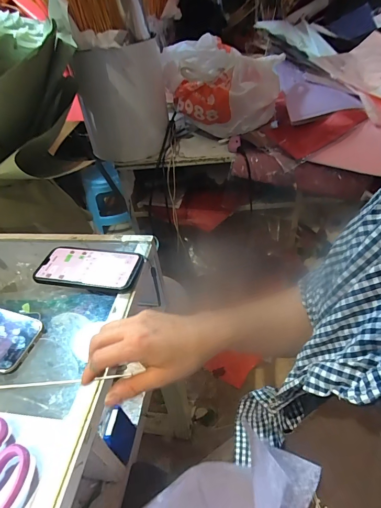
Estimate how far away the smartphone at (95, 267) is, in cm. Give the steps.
Edges: (36, 268), (137, 277)
Physical size parallel to the image plane ≈ 15.5 cm
Size in the image = √((137 - 36)² + (277 - 268)²) = 101 px
Focal length ≈ 310 px
Distance from the camera = focal length · physical size / size in the image = 310 · 15.5 / 101 = 47.6 cm
